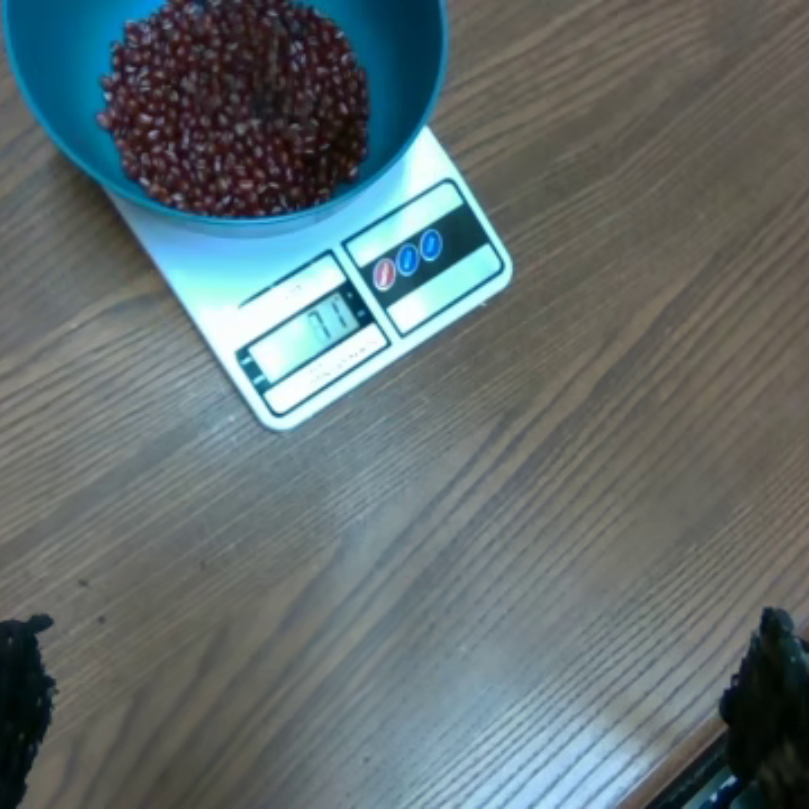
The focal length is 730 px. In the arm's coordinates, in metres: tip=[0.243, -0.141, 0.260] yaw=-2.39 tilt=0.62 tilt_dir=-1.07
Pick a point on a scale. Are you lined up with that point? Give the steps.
Scale: pixel (356, 315)
Where the gripper would land if lowered straight down: (308, 551)
Offset right in the image ≈ 0.019 m
Offset up in the image ≈ 0.115 m
Image right, in the arm's axes = (cos(yaw), sin(yaw)) = (cos(-2.39), sin(-2.39)) = (-0.731, -0.683)
Image up, in the arm's axes = (-sin(yaw), cos(yaw)) = (0.683, -0.731)
Move = offset right × image right + offset up × image up = 0.019 × (-0.731, -0.683) + 0.115 × (0.683, -0.731) = (0.065, -0.097) m
Goal = tip + move = (0.243, -0.141) + (0.065, -0.097) = (0.308, -0.238) m
Length of the move = √(0.065² + (-0.097)²) = 0.117 m
Lined up (within 0.02 m)? 0.117 ≥ 0.02, so no
